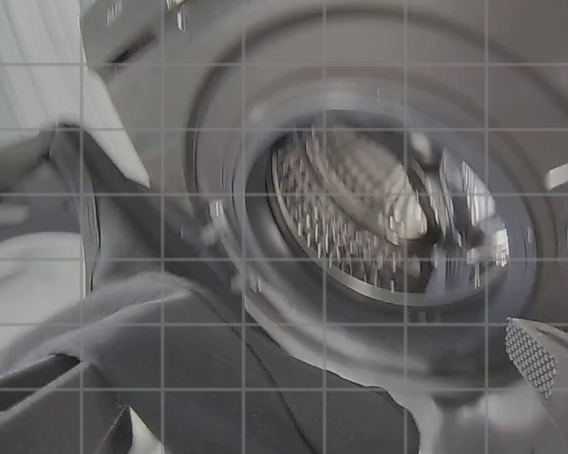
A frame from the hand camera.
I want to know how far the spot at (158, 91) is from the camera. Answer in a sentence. The camera is 40.0 cm from the spot at (158, 91).
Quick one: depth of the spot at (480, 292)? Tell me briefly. Somewhere near 38.9 cm.
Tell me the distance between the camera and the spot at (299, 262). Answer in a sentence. The spot at (299, 262) sits about 51.0 cm away.
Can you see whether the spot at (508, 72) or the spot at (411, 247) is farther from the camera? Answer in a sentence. The spot at (411, 247) is the farther one.
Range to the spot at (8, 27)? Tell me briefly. Roughly 156.5 cm from the viewpoint.
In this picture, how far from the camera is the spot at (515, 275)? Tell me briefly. Roughly 29.1 cm.
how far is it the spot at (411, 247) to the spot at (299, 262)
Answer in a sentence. I get 27.3 cm.
